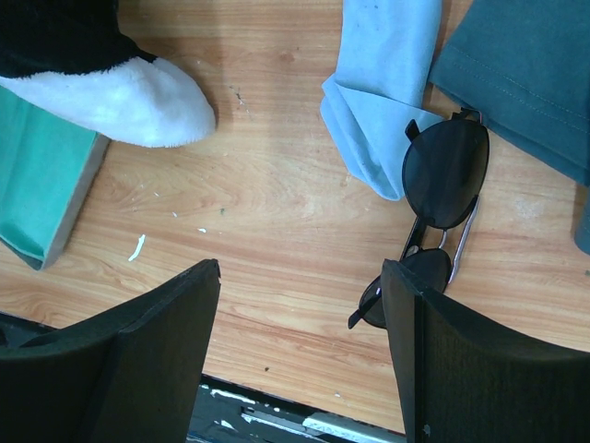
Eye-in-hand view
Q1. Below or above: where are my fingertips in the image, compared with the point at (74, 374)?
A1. above

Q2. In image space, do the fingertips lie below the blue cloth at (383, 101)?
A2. yes

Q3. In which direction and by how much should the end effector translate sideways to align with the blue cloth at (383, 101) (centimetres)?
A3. right by 4.3

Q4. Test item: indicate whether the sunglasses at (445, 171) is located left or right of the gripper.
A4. right

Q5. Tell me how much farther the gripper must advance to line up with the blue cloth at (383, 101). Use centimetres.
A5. 10.7

